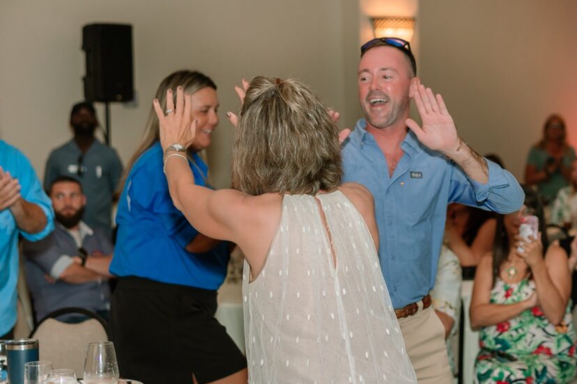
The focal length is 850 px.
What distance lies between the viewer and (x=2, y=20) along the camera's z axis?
23.8 feet

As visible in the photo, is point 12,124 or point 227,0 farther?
point 227,0

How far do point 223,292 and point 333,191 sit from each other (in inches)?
104

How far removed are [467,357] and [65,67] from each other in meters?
4.80

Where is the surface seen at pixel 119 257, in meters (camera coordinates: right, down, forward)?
(-0.67, 0.26, 3.36)

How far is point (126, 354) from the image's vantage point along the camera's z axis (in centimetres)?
327

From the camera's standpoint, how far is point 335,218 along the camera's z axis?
2292 mm

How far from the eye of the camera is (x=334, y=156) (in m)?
2.35

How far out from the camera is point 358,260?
2.30m

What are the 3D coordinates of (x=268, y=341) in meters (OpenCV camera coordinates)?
(-0.05, 0.40, 2.26)

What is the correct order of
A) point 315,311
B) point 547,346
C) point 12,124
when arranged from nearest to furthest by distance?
point 315,311 < point 547,346 < point 12,124

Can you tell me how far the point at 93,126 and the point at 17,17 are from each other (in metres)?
1.14

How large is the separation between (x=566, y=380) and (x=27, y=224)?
261 cm

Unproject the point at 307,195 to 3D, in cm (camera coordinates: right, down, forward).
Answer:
(5, 1, 231)

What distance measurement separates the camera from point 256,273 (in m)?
2.28

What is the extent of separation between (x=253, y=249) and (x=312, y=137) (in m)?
0.34

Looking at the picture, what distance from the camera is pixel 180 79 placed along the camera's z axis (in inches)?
134

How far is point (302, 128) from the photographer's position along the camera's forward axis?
2278 millimetres

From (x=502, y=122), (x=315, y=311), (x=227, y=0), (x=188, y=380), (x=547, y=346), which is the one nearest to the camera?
(x=315, y=311)

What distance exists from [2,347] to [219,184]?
5.92 metres

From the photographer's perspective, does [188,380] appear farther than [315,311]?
Yes

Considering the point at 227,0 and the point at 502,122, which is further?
the point at 502,122

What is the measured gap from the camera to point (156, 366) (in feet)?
10.6
